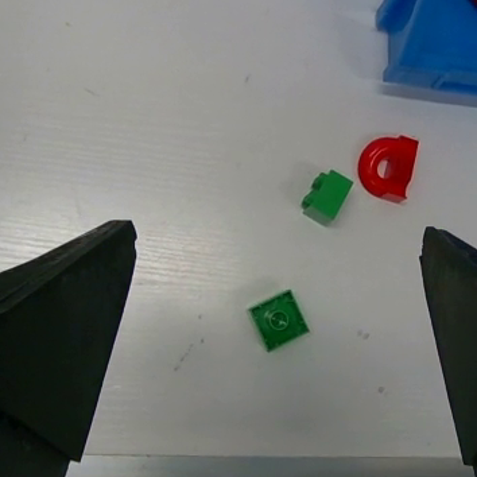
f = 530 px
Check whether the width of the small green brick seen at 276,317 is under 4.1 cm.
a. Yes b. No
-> a. Yes
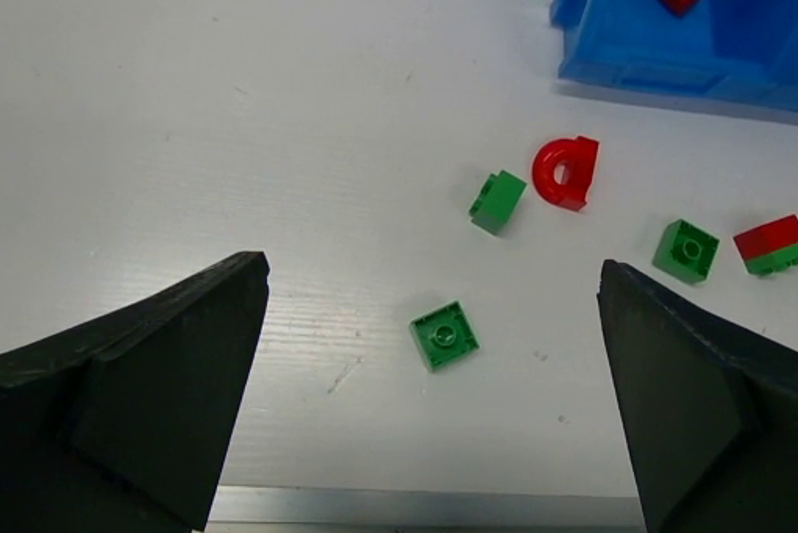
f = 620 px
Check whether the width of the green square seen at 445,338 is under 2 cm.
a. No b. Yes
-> a. No
